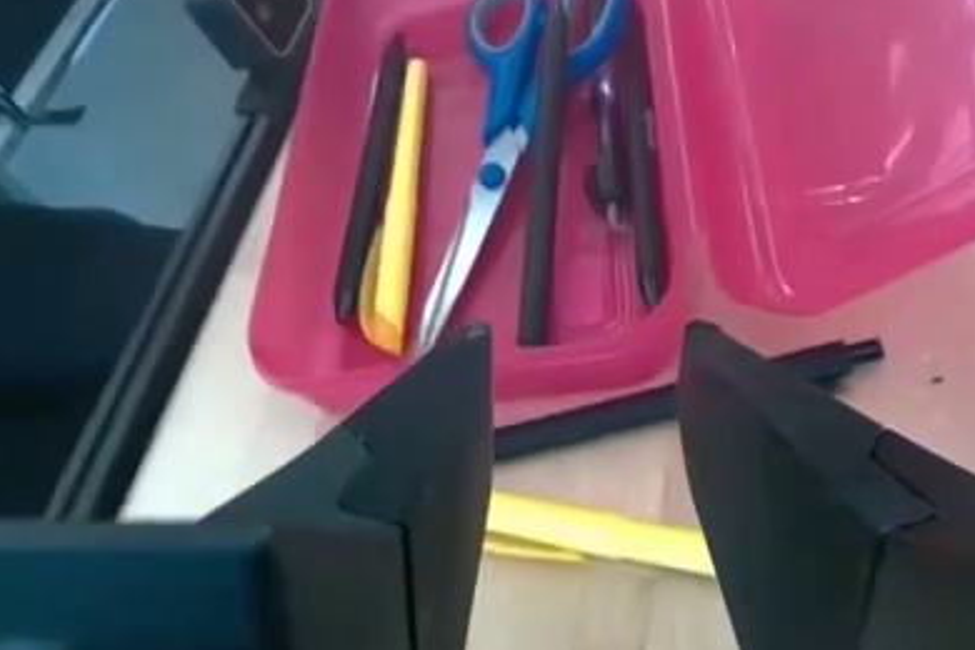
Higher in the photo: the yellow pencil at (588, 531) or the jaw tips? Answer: The jaw tips
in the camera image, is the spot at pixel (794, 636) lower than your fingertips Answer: Yes
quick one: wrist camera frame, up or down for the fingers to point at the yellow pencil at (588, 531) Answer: Down
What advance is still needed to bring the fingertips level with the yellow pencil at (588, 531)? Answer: 7.2 cm
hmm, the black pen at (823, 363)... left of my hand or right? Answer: Right
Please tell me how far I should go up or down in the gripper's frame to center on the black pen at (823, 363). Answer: Down by 5.5 cm
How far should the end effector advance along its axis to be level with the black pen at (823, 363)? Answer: 9.9 cm
